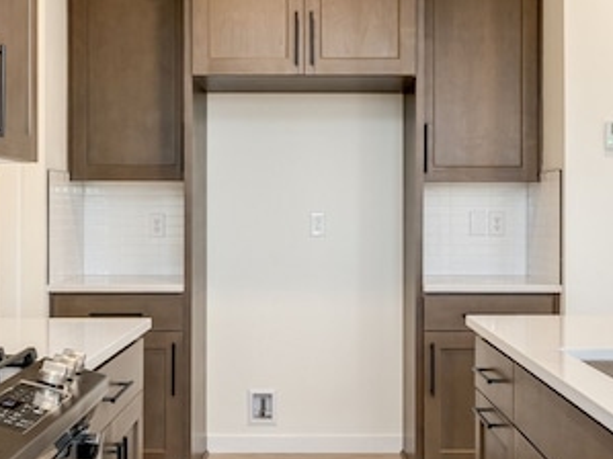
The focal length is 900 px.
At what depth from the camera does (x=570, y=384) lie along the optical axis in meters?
1.53

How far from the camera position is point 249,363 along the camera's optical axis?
14.5 feet

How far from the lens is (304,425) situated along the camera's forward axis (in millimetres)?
4409

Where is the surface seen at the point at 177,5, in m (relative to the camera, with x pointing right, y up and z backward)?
(-0.57, 0.99, -3.99)

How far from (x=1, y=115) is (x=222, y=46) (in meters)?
1.81

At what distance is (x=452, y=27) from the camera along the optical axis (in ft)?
13.1

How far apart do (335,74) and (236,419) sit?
69.1 inches

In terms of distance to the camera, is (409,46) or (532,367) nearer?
(532,367)

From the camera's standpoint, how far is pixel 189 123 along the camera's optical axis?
3.87m

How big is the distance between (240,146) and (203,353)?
3.33ft

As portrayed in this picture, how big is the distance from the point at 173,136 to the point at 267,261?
0.80 metres

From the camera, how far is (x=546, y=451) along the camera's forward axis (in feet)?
5.69

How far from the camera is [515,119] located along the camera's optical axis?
4000 millimetres

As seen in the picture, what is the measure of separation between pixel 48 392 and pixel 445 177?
274 cm

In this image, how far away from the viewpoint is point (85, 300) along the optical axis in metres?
3.78

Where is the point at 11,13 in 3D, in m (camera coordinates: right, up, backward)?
(-0.72, 0.53, -2.21)

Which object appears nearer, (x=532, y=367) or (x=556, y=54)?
(x=532, y=367)

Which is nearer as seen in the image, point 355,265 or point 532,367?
point 532,367

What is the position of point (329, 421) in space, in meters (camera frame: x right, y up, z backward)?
(0.11, -0.94, -4.41)

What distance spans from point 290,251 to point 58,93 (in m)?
1.31

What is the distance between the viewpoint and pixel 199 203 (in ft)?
13.4
